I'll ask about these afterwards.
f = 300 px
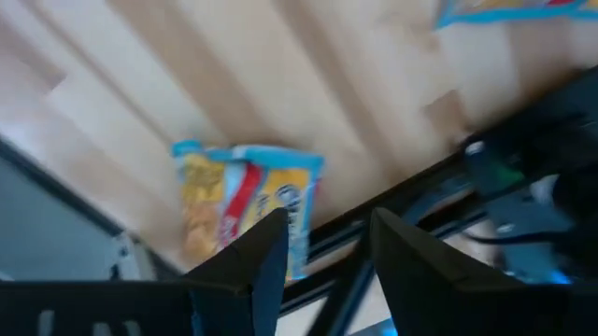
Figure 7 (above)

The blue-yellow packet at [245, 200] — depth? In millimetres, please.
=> 241 mm.
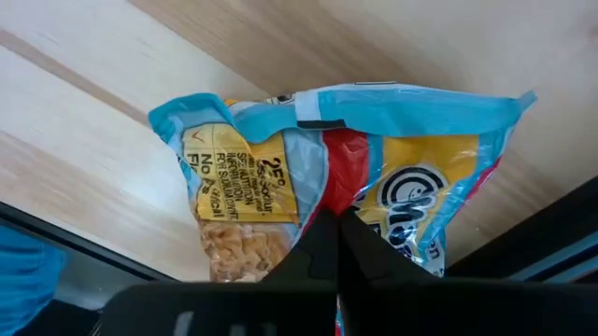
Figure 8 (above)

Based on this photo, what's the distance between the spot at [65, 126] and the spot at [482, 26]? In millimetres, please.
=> 210 mm.
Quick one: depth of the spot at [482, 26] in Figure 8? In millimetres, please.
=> 115 mm.
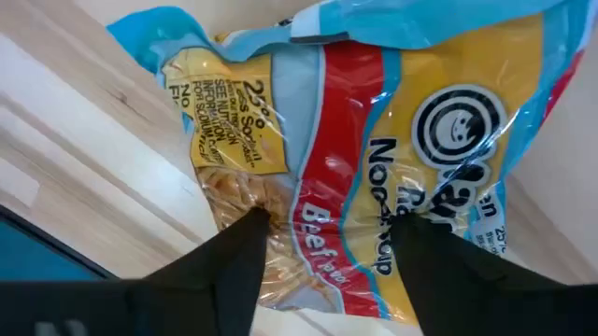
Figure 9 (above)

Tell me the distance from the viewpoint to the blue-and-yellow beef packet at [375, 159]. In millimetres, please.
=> 84 mm.
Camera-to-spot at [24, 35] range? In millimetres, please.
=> 112 mm.
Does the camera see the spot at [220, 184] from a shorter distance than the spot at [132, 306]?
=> No.
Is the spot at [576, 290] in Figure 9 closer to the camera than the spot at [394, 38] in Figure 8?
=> Yes.
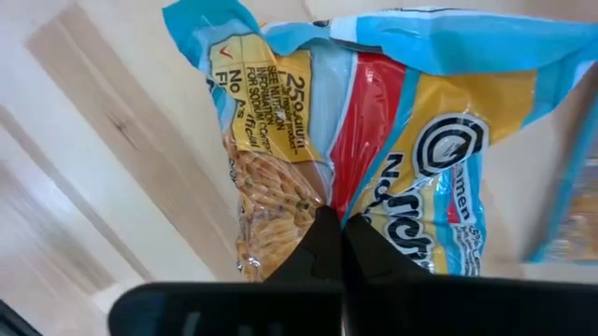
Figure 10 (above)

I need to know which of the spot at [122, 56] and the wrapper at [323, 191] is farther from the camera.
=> The spot at [122, 56].
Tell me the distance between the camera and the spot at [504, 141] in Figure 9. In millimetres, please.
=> 77 mm.
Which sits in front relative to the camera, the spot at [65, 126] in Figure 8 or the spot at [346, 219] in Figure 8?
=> The spot at [346, 219] in Figure 8.
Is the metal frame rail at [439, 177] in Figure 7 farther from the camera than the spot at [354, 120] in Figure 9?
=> Yes.
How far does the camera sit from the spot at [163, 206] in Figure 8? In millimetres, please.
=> 190 mm.
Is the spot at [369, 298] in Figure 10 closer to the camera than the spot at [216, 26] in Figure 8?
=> Yes.
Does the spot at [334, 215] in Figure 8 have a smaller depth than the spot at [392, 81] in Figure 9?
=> No.
